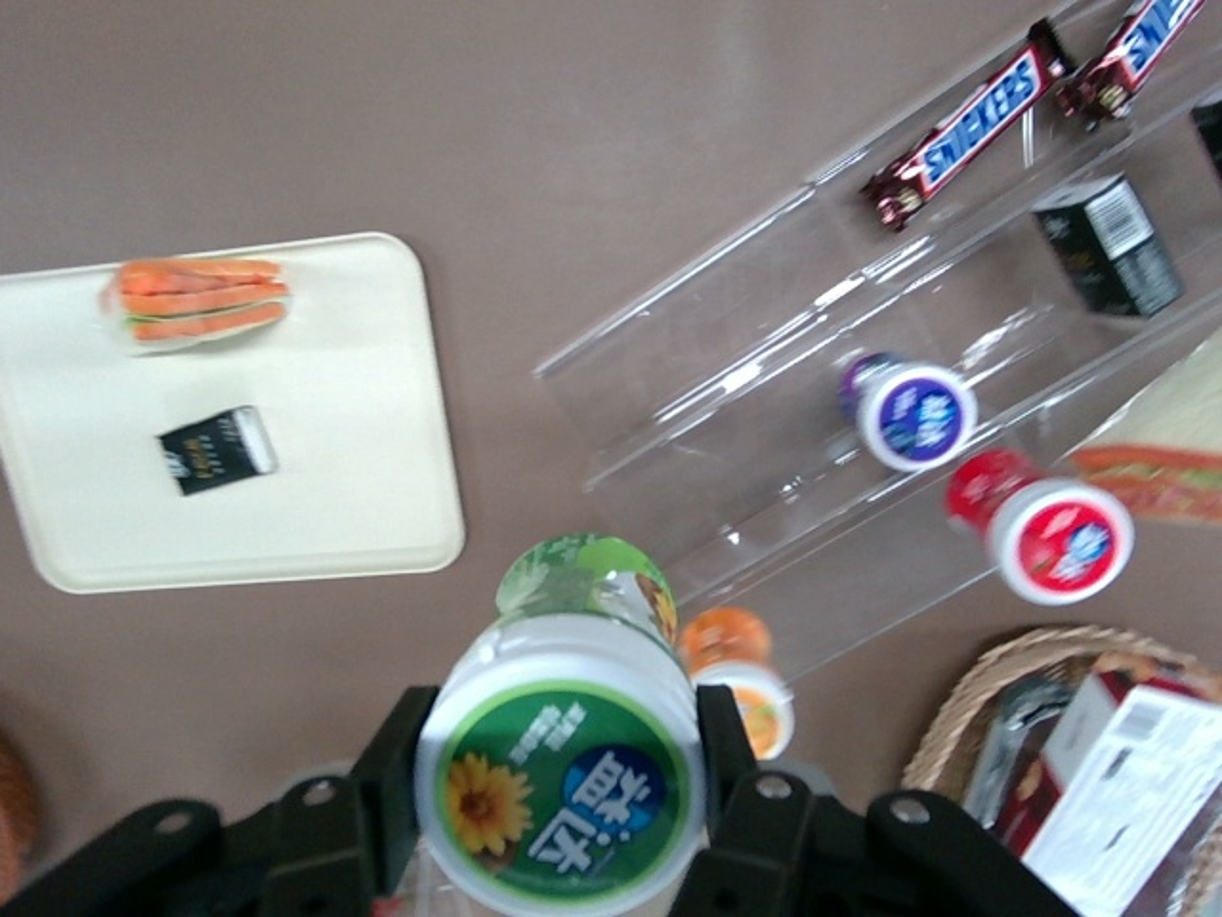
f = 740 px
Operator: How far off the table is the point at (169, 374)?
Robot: The point at (169, 374) is 0 centimeters above the table.
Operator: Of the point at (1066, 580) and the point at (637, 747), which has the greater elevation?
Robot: Of the point at (1066, 580) and the point at (637, 747), the point at (637, 747) is higher.
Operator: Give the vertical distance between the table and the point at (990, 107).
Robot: The point at (990, 107) is 5 centimeters above the table.
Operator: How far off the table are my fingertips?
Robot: The tool tip's height over the table is 42 centimeters.
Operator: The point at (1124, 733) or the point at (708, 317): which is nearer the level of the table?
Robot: Of the point at (1124, 733) and the point at (708, 317), the point at (708, 317) is lower.
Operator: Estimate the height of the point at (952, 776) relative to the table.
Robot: Measured up from the table, the point at (952, 776) is at 5 centimeters.
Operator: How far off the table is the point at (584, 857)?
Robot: Relative to the table, the height of the point at (584, 857) is 44 centimeters.
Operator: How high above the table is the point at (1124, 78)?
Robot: The point at (1124, 78) is 5 centimeters above the table.
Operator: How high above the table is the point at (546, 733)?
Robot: Relative to the table, the height of the point at (546, 733) is 44 centimeters.
